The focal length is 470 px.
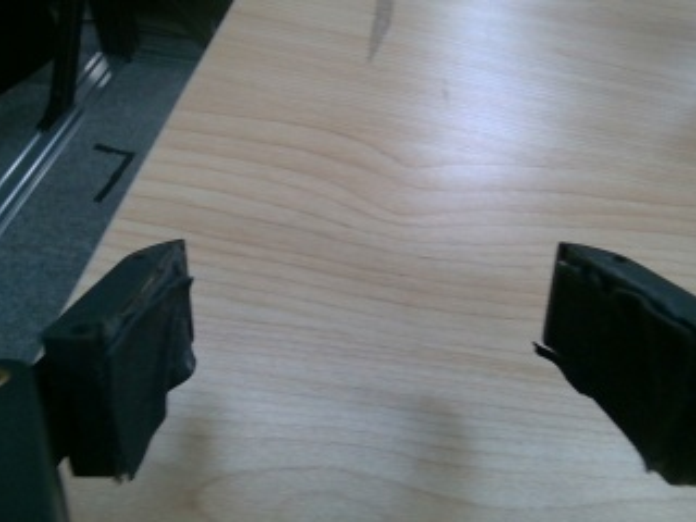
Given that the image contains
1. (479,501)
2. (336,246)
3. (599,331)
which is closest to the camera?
(599,331)

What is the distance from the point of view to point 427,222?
161 millimetres

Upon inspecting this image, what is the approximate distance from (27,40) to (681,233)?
125.9 cm

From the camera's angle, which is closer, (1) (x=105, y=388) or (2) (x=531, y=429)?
(1) (x=105, y=388)

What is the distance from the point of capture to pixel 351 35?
227 millimetres

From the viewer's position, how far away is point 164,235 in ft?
0.464

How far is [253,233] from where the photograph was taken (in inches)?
5.78

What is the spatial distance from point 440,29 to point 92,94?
1.263m

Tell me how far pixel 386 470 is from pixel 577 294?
58 millimetres

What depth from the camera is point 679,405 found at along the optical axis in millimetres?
69

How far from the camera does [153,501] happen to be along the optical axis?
99mm

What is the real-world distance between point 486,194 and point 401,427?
0.093m

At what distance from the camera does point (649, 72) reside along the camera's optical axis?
0.806ft

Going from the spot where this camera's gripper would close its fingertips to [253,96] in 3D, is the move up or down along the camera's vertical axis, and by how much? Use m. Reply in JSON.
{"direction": "up", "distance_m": 0.068}

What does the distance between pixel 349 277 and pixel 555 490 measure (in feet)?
0.247

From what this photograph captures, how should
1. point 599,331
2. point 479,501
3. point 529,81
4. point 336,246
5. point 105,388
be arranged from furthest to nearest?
point 529,81
point 336,246
point 479,501
point 599,331
point 105,388

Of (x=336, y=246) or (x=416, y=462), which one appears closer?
(x=416, y=462)

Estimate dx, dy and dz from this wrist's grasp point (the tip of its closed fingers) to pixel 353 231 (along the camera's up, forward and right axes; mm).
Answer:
(12, 41, -2)

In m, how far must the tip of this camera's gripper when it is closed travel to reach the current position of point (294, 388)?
0.035

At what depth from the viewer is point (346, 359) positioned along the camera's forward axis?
126mm

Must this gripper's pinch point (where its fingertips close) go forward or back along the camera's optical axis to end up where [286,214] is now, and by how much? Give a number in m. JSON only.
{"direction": "forward", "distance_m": 0.042}

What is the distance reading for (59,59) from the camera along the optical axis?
3.432ft

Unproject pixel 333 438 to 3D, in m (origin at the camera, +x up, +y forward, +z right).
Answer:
(-0.042, 0.113, -0.004)

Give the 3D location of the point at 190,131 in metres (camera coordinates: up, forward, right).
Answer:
(0.048, 0.171, -0.058)

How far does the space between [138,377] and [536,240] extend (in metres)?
0.135

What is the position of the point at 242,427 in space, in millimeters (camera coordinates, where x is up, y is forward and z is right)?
(-40, 111, -25)

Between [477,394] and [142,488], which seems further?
[477,394]
